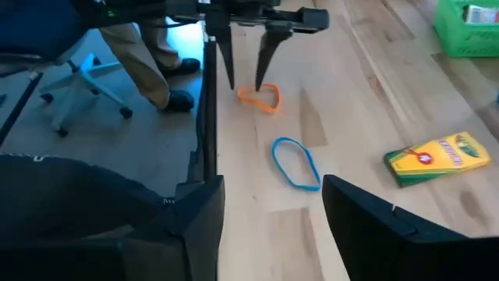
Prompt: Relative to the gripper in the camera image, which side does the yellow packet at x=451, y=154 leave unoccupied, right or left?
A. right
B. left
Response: B

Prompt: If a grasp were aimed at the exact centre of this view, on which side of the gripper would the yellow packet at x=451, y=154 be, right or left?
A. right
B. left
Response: A

